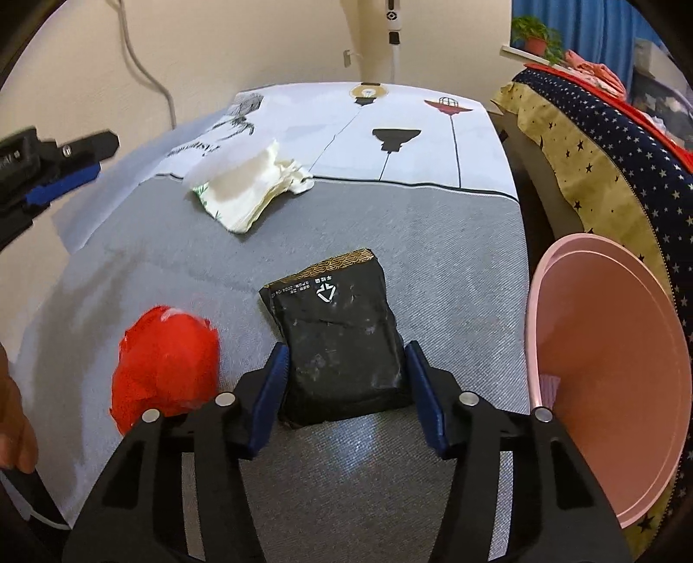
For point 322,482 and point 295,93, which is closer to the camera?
point 322,482

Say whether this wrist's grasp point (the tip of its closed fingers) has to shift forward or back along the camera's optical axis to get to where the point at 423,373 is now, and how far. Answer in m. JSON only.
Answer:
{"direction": "back", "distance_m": 0.037}

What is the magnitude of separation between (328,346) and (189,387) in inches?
2.61

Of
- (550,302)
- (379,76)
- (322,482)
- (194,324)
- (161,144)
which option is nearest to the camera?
(322,482)

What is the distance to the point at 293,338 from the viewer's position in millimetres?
122

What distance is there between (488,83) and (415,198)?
1428mm

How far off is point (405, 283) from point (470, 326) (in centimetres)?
4.2

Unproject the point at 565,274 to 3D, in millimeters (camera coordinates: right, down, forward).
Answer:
(197, -9, 179)

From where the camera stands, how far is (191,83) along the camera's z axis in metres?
0.31

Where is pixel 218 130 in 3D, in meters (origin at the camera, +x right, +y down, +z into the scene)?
(-0.204, -0.247, 0.339)

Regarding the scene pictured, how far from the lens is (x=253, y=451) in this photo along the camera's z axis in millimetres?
61

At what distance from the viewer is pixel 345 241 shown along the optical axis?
167mm

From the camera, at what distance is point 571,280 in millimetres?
186

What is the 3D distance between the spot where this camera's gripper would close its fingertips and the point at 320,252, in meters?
0.07

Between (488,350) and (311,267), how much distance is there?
102 millimetres

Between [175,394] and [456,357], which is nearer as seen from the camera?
[175,394]

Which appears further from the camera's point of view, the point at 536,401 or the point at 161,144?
the point at 161,144

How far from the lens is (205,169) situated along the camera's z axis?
0.21 meters

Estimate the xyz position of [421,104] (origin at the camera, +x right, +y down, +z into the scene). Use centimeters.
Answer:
(11.5, -27.4, 32.5)

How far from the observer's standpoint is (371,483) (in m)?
0.09

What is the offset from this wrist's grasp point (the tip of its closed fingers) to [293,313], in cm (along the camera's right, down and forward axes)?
(-2.7, -2.2, 0.0)

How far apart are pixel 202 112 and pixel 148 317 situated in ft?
1.47

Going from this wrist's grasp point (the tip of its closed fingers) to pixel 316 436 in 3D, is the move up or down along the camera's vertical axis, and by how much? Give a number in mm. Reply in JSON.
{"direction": "down", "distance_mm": 29}

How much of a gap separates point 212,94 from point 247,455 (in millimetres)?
562

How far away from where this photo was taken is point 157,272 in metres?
0.17

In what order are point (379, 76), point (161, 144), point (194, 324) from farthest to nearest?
point (379, 76) > point (161, 144) > point (194, 324)

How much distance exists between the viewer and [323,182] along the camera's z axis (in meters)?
0.21
